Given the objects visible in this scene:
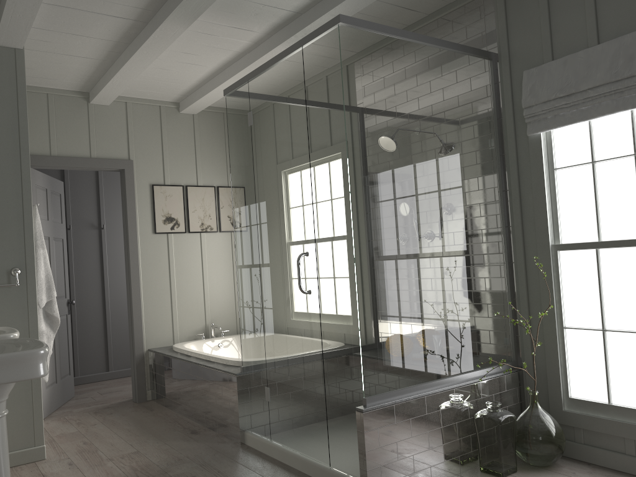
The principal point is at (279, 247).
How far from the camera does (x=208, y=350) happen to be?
200 inches

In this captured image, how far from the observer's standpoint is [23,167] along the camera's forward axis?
11.7 ft

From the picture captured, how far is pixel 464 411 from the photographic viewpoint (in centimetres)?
295

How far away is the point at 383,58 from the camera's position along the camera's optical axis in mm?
2838

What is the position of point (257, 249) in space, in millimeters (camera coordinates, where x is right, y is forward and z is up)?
(-138, 3417, -14)

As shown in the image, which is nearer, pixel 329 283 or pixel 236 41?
pixel 329 283

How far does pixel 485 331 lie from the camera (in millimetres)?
3149

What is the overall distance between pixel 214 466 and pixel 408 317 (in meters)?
1.46

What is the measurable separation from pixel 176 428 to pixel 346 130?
2.58 metres

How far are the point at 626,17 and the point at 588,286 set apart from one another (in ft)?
4.46

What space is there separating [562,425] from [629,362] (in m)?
0.54

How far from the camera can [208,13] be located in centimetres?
349

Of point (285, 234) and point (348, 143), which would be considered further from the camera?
point (285, 234)

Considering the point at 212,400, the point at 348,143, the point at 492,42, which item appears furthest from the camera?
the point at 212,400

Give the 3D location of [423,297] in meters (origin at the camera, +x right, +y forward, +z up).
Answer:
(0.76, 2.89, -0.27)

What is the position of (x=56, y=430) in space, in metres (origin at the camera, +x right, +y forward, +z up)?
(-1.70, 4.19, -1.40)

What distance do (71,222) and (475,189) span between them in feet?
14.4

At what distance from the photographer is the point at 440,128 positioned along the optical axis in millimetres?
3046

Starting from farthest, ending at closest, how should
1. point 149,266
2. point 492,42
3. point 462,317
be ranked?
point 149,266 > point 492,42 > point 462,317

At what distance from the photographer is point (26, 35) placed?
342 centimetres

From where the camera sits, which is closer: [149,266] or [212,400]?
[212,400]

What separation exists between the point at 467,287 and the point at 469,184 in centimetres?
59

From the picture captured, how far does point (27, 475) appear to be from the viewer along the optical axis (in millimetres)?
3275
